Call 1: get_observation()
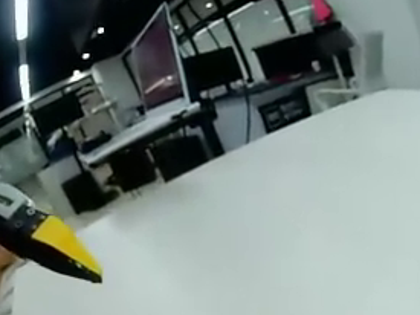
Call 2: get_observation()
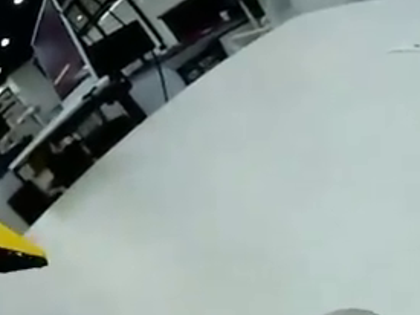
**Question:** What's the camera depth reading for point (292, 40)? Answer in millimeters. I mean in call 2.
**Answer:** Roughly 666 mm from the viewpoint.

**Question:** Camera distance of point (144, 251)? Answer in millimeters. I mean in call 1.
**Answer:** 361 mm, roughly.

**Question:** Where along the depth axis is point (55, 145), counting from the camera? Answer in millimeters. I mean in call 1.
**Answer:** The camera is 3445 mm from point (55, 145).

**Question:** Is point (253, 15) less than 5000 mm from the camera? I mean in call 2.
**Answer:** yep

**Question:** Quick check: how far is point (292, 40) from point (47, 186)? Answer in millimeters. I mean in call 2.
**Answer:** Roughly 3424 mm in a straight line.

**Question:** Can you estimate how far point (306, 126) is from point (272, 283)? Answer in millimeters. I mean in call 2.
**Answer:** It comes to 171 mm.

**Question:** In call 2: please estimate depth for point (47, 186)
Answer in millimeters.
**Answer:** It's 3385 mm away.

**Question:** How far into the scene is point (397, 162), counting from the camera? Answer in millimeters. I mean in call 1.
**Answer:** Maybe 395 mm.

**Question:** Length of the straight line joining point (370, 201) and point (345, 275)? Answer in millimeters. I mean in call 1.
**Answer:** Approximately 130 mm.

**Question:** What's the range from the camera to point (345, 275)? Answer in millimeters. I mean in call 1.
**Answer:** Maybe 217 mm.

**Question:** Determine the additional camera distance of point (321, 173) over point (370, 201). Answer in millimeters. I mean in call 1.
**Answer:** Point (321, 173) sits 112 mm further back.

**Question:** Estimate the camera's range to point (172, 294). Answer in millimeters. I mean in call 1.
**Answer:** The depth is 260 mm.

